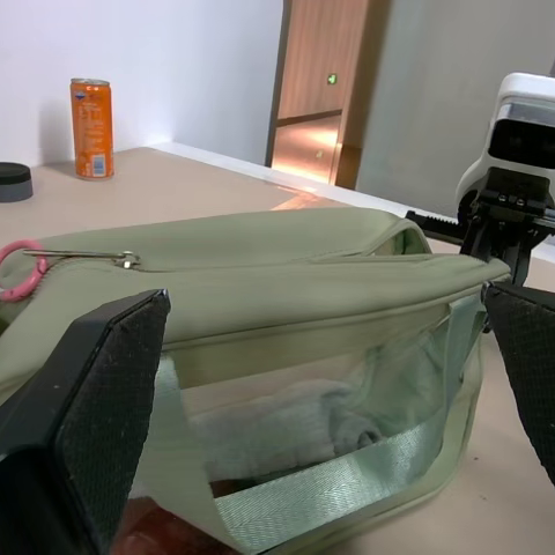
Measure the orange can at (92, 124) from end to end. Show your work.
Actual size ≈ 14.4 cm
Edges: (89, 79), (96, 178)
Size in the image = sqrt((96 - 89)^2 + (178 - 79)^2) = 99 px
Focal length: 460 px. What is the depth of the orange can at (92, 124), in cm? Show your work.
Distance = focal length * actual size / size in the image = 460 * 14.4 / 99 = 66.9 cm
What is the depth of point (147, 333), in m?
0.090
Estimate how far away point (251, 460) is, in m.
0.236
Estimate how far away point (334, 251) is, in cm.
23.2
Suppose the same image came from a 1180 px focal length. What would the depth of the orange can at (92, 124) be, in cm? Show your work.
Distance = focal length * actual size / size in the image = 1180 * 14.4 / 99 = 171.6 cm
